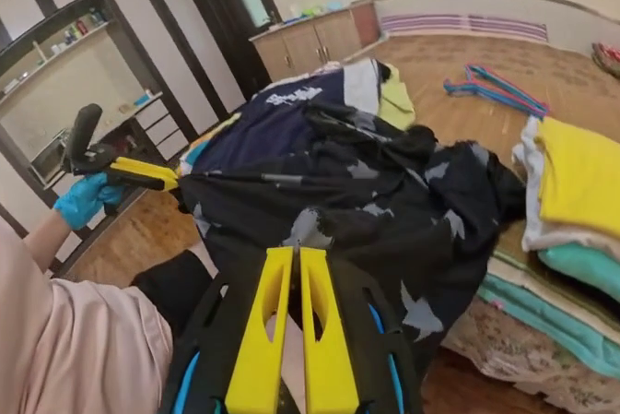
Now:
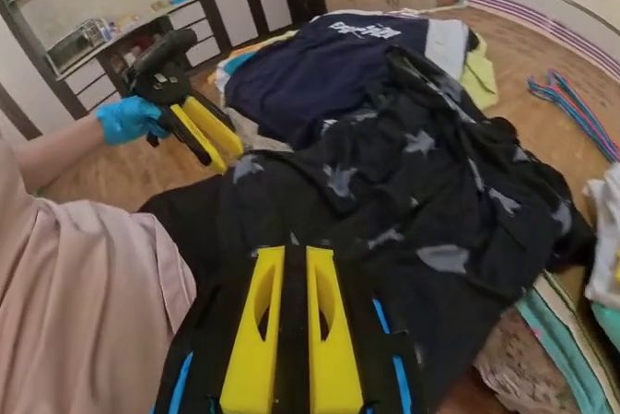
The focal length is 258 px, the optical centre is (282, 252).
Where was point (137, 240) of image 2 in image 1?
[126, 305]
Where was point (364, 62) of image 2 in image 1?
[293, 126]
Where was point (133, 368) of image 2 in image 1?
[125, 384]
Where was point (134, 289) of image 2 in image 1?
[124, 335]
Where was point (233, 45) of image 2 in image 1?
[199, 134]
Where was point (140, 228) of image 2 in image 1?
[127, 297]
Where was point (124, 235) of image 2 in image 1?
[117, 302]
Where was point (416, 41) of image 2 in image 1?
[336, 91]
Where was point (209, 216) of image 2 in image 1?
[181, 282]
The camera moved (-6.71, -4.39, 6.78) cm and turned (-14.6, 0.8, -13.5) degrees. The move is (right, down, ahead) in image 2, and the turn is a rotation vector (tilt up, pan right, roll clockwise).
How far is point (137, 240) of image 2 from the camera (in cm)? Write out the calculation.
Same point in image 1: (126, 305)
Lens distortion: too large to triangulate
Depth by eye: about 22.3 cm
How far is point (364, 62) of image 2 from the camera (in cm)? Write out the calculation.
Same point in image 1: (293, 126)
Lens distortion: too large to triangulate
Depth by eye: about 48.4 cm
